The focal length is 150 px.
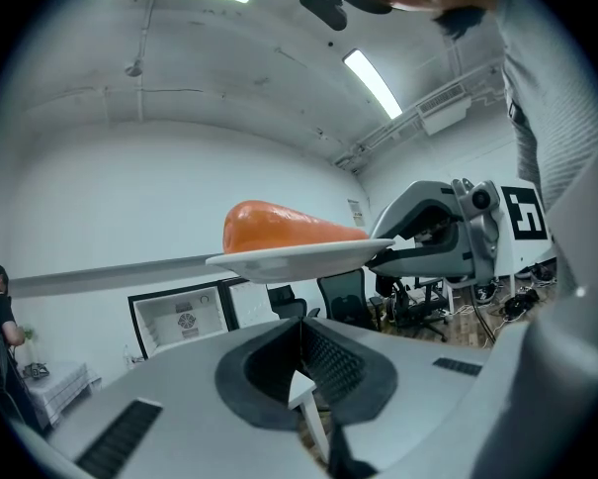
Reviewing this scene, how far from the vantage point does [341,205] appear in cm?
238.7

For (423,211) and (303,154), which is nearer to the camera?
(423,211)

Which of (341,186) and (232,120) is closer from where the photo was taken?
(232,120)

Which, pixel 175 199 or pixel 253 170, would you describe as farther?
pixel 253 170

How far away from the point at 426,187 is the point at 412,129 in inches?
138.65

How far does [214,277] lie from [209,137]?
4.972ft

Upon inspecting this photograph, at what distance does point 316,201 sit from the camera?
6.678ft

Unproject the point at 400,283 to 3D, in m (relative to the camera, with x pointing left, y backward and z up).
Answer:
(-1.105, -1.399, -0.474)

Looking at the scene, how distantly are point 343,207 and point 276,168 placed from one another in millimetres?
1260

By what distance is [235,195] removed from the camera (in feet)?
4.467

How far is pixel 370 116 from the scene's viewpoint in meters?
1.901

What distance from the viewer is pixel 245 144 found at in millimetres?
1602

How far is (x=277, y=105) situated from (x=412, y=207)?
2.226m

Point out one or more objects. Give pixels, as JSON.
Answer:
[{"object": "plate", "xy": [299, 258]}]

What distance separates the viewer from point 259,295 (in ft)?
2.630

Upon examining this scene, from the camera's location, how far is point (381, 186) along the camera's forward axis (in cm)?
279.6

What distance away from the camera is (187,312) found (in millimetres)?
627

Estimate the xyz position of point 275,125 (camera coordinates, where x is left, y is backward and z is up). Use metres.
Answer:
(0.314, -1.705, 1.529)
